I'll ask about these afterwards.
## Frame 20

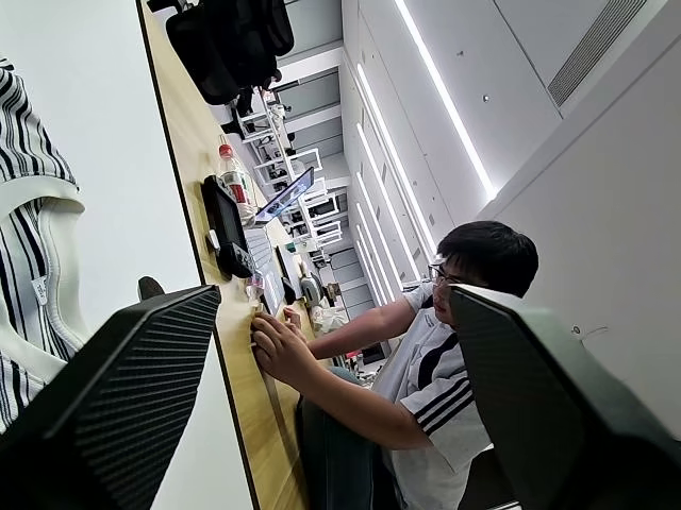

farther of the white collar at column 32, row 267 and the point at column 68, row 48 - the point at column 68, row 48
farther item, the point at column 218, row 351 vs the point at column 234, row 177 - the point at column 234, row 177
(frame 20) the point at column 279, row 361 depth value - 0.617 meters
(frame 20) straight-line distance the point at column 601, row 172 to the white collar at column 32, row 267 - 2.555 meters
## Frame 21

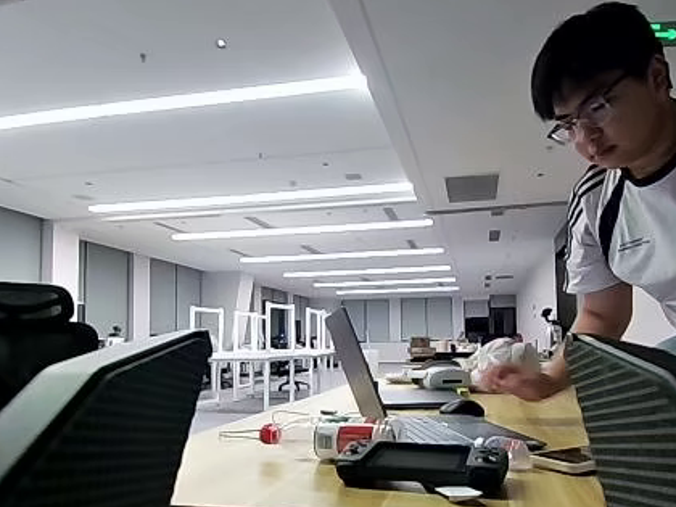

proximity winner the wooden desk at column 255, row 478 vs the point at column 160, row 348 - the point at column 160, row 348
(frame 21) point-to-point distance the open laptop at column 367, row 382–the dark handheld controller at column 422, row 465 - 0.257 meters
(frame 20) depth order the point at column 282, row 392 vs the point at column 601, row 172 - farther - the point at column 601, row 172
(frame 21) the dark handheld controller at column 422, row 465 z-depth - 0.531 meters
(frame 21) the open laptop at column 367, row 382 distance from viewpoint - 0.781 meters
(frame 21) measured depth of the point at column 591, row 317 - 0.949 meters
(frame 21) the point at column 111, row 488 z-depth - 0.068 meters
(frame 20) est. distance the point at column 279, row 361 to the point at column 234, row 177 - 0.421 meters
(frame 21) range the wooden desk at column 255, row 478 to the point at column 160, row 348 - 0.582 meters
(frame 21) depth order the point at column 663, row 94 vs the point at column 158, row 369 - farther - the point at column 663, row 94
